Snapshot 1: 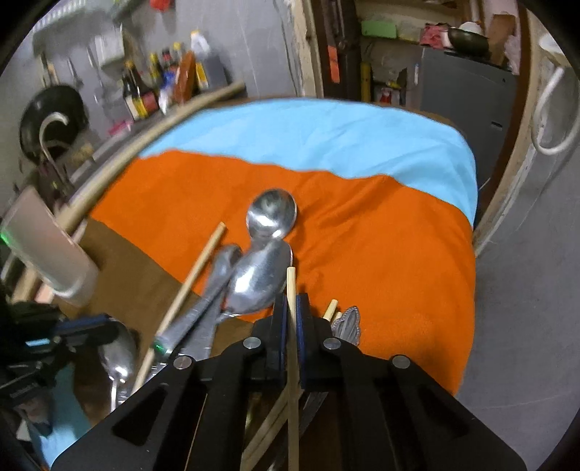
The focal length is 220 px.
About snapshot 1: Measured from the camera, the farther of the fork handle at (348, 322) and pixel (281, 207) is pixel (281, 207).
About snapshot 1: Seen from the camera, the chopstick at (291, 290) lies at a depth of 122 mm.
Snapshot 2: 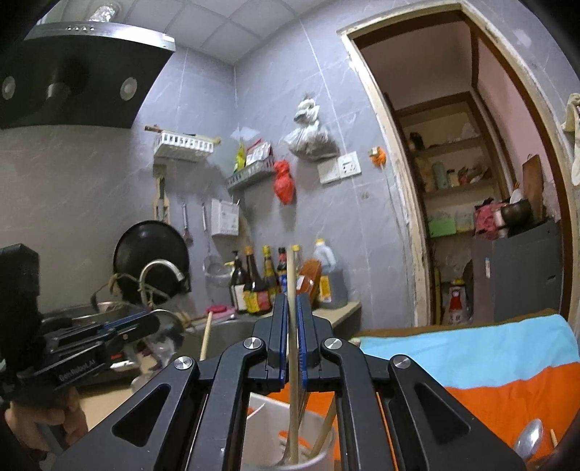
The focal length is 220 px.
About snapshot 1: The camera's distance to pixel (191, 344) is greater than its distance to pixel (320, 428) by 34 mm.
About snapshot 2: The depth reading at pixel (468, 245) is 1415 mm.
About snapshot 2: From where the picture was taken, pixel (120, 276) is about 474 mm away.
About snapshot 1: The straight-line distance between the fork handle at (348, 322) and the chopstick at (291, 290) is 39 mm.
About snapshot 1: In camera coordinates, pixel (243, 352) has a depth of 72 mm.
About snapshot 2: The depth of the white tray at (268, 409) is 132 mm.
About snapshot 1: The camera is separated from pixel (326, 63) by 558 mm.
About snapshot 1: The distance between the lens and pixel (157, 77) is 581 mm.
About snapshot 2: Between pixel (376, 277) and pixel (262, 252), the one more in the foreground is pixel (376, 277).
